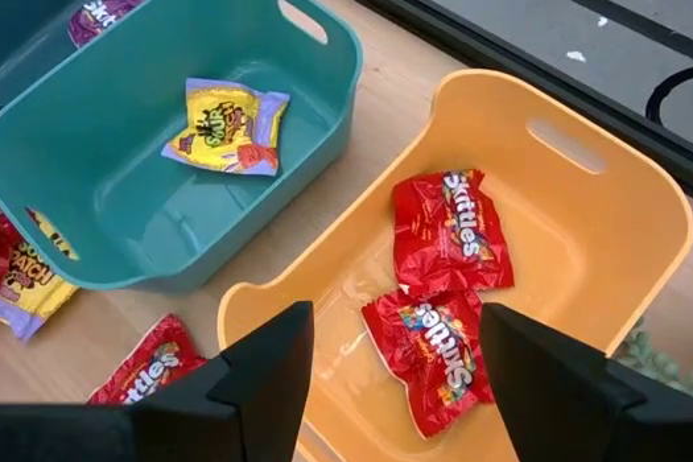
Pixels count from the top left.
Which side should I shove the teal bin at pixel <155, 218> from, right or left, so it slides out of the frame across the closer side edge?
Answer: Right.
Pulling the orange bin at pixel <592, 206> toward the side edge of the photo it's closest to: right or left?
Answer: Right.
